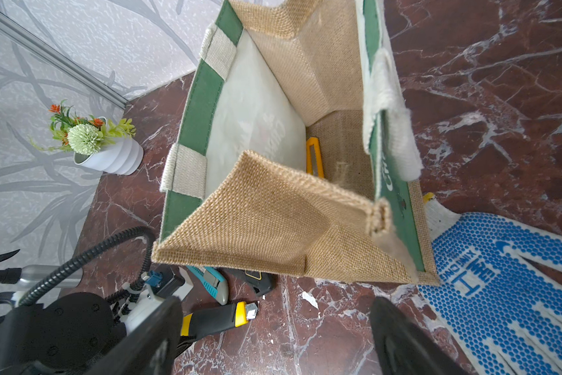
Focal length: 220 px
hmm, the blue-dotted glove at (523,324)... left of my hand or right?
right
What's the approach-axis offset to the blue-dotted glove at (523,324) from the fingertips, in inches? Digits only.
2.8
